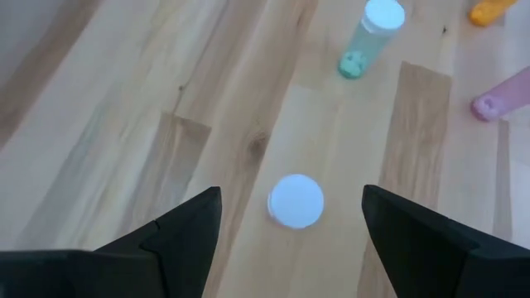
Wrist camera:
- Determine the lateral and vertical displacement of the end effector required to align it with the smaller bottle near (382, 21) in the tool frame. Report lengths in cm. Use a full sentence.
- The alignment correction needed for the smaller bottle near (382, 21) in gripper coordinates is 6.1 cm to the right and 7.5 cm up.
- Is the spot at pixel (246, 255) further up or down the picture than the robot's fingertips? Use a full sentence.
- In the picture, the spot at pixel (246, 255) appears further down.
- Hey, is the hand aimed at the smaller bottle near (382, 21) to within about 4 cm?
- No
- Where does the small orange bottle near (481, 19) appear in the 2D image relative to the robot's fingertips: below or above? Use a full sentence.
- In the 2D image, the small orange bottle near (481, 19) is above the robot's fingertips.
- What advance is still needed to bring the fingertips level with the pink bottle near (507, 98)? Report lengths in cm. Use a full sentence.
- In the gripper's forward direction, the gap from the tips to the pink bottle near (507, 98) measures 10.5 cm.
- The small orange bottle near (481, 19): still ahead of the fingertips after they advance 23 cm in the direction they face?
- No
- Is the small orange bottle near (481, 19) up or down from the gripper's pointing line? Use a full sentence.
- In the gripper's own frame, the vertical direction toward the small orange bottle near (481, 19) is up.
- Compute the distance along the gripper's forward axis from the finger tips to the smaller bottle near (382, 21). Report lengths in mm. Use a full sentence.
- Projected onto the approach axis, the distance from the fingertips to the smaller bottle near (382, 21) comes to 88 mm.
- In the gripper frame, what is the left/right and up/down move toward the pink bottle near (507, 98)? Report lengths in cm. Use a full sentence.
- In the gripper's frame, pointing the fingers straight at the pink bottle near (507, 98) calls for a shift of 16.9 cm to the right and 2.5 cm up.
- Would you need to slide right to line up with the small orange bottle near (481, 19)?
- Yes
